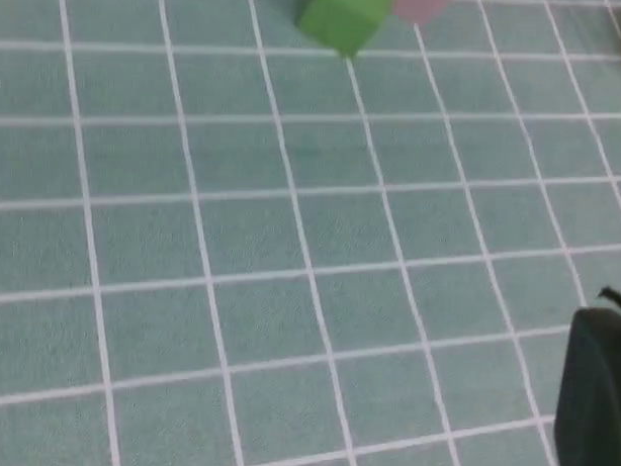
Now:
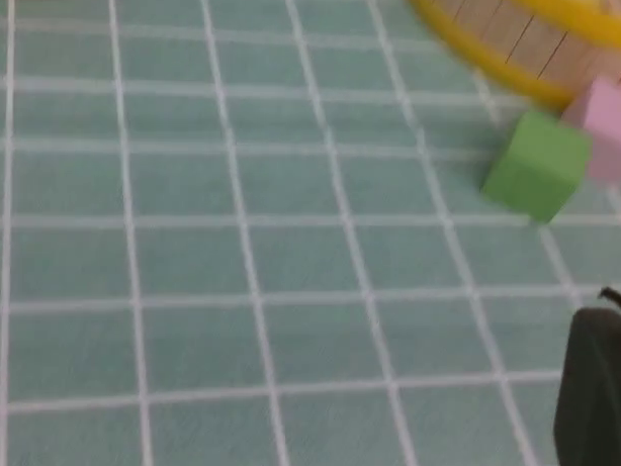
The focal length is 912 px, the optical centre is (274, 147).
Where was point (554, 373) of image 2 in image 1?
[338, 189]
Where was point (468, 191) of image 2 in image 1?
[285, 25]
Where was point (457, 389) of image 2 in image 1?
[253, 202]
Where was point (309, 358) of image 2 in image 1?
[123, 174]
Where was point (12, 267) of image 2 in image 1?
out of view
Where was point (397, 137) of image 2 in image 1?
out of view
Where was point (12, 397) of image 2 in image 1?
out of view
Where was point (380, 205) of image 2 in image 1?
[201, 35]
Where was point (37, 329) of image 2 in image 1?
out of view
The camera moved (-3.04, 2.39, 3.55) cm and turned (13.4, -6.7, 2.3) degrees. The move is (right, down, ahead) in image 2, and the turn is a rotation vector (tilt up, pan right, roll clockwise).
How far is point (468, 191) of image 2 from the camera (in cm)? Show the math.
Same point in image 1: (285, 25)
Lens distortion: small
Corrected for the turn = (285, 25) rotated by (-13.4, 6.7, -2.3) degrees = (392, 237)
Disparity in x = 392 − 468 = -76 px
Pixels from centre = 392 − 274 = 118 px
Depth = (focal length × move right − pixels from centre × move ahead) ÷ disparity = (912 × (-3.04) − 118 × 3.55) ÷ (-76) = (-2772.48 − 418.9) ÷ (-76) = -3191.38 ÷ (-76) = 42.0 cm
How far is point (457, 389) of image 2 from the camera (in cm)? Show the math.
Same point in image 1: (253, 202)
Lens distortion: small
Corrected for the turn = (253, 202) rotated by (-13.4, 6.7, -2.3) degrees = (369, 423)
Disparity in x = 369 − 457 = -88 px
Pixels from centre = 369 − 274 = 95 px
Depth = (focal length × move right − pixels from centre × move ahead) ÷ disparity = (912 × (-3.04) − 95 × 3.55) ÷ (-88) = (-2772.48 − 337.25) ÷ (-88) = -3109.73 ÷ (-88) = 35.3 cm
